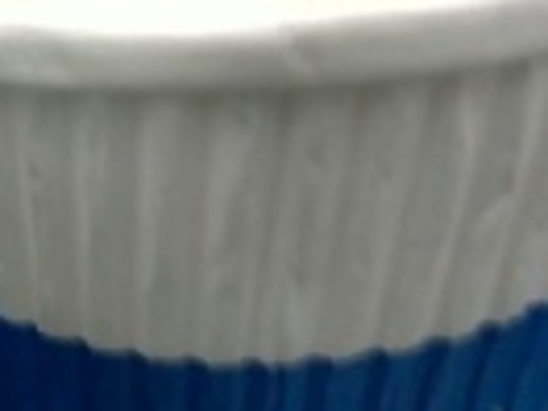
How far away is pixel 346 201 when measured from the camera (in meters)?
0.053

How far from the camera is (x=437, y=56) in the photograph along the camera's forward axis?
4.9 cm

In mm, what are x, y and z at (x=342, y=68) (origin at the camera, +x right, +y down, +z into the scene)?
(4, -7, 48)

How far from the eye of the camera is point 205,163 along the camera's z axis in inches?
2.01

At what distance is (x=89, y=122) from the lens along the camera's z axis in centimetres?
5.0

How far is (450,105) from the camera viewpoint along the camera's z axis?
5.1cm

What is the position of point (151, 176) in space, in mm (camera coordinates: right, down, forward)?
(-7, -2, 51)

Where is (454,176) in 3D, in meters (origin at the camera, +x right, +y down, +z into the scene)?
(0.010, -0.002, 0.054)

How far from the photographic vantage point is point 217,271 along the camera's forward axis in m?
0.055

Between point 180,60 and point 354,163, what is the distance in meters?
0.012

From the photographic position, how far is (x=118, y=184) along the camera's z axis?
0.052 meters

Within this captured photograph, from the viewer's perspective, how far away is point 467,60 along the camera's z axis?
50 millimetres

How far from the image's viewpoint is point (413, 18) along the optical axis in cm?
4.8

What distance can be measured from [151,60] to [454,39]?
0.016 metres
